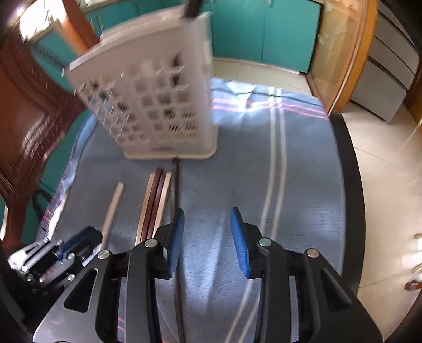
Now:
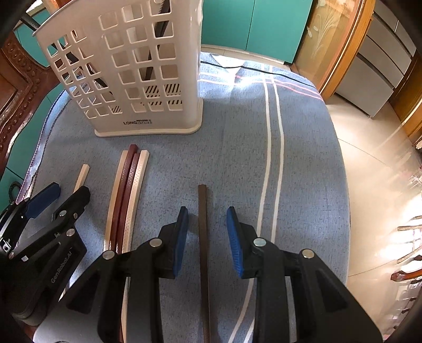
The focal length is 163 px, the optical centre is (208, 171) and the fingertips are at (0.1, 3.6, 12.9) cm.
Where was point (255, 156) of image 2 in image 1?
[260, 178]
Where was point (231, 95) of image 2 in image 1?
[242, 121]
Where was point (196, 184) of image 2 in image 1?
[210, 201]
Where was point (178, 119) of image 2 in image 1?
[196, 148]
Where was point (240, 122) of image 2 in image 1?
[248, 147]
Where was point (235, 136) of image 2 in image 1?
[244, 160]
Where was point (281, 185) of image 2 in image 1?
[281, 202]
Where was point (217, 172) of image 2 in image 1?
[228, 192]
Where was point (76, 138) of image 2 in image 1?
[108, 158]
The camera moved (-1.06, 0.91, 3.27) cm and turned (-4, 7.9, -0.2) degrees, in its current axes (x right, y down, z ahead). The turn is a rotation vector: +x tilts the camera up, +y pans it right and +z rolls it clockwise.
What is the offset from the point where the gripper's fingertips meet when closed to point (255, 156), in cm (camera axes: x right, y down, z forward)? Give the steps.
Same point in image 1: (260, 178)
Lens distortion: small
Corrected for the turn = (260, 178) rotated by (4, -7.9, 0.2) degrees = (236, 167)
Parallax in x = 236 - 255 = -19 px
Pixels from centre = 236 - 208 = 28 px
Depth = (focal length · move right - pixels from centre · move ahead) / parallax = (163 · (-1.06) - 28 · 3.27) / (-19) = (-172.78 - 91.56) / (-19) = -264.34 / (-19) = 13.9 cm
Right of the camera = (x - centre x) · depth / focal length = (255 - 208) · 13.9 / 163 = 4.0 cm
Down from the camera = (y - centre y) · depth / focal length = (156 - 171) · 13.9 / 163 = -1.3 cm
From the fingertips = (right, down, depth) - fingertips = (4.0, -1.3, 13.9) - (0.1, 3.6, 12.9) = (3.9, -4.9, 1.0) cm
Would the fingertips close on that exact spot? no
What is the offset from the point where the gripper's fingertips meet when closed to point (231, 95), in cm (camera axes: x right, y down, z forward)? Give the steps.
Same point in image 1: (242, 121)
Lens distortion: too large to triangulate
Estimated depth ≈ 18.0 cm
Right of the camera ≈ 2.8 cm
Down from the camera ≈ -9.2 cm
From the fingertips = (right, down, depth) - fingertips = (2.8, -9.2, 18.0) - (0.1, 3.6, 12.9) = (2.7, -12.8, 5.1) cm
Would the fingertips close on that exact spot? no
